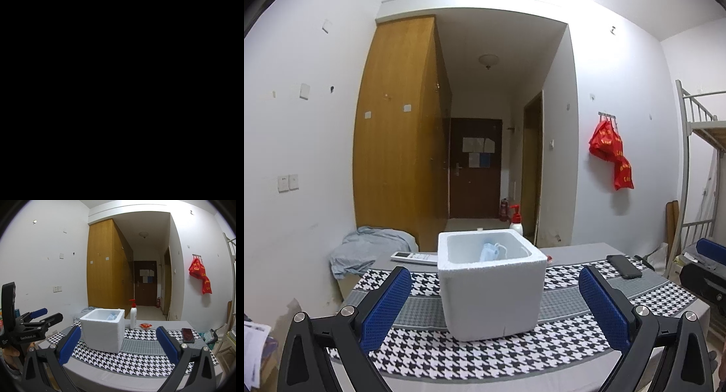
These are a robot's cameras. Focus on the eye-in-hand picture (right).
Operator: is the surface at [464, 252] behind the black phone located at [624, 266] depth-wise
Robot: No
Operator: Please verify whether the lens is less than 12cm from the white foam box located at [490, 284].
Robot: No
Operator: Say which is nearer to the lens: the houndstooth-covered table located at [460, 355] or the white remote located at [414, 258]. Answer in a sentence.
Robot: Depth-wise, of the houndstooth-covered table located at [460, 355] and the white remote located at [414, 258], the nearer is the houndstooth-covered table.
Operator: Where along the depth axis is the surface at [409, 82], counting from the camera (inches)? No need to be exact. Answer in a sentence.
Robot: Relative to the camera, the surface at [409, 82] sits at a depth of 54in.
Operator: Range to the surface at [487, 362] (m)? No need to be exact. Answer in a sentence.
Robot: The camera is separated from the surface at [487, 362] by 0.25m.
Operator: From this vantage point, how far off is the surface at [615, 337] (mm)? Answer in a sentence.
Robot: The depth of the surface at [615, 337] is 56mm.
